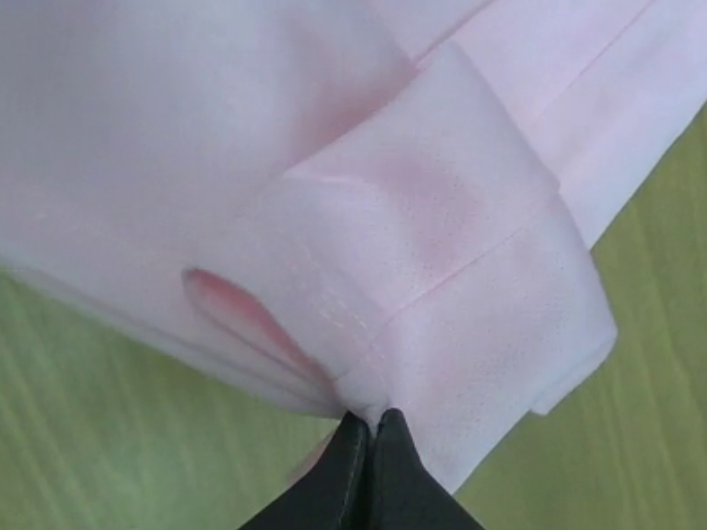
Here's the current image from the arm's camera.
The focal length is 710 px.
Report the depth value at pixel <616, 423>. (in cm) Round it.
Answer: 26 centimetres
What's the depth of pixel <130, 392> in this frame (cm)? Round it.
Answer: 23 centimetres
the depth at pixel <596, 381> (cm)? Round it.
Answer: 26 centimetres
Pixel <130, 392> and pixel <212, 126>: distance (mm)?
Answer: 89 millimetres
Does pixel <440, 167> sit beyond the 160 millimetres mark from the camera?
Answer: yes
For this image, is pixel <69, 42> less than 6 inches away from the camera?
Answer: no
